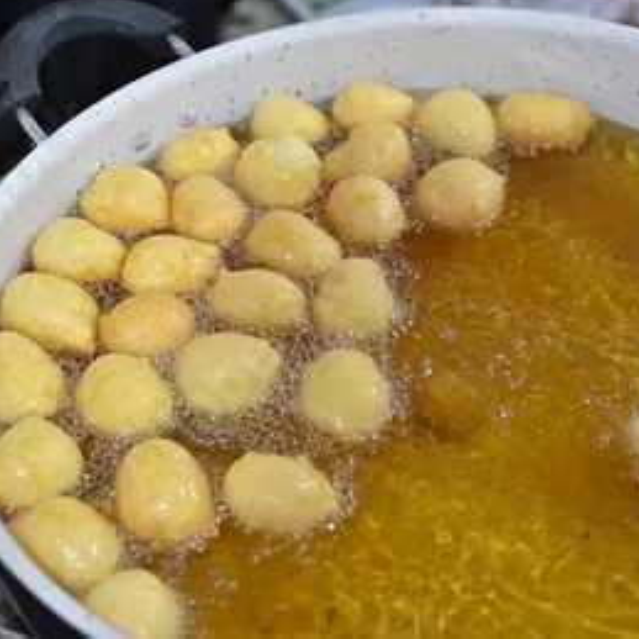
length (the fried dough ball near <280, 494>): 1.7 inches
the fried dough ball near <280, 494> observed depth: 30.6 inches
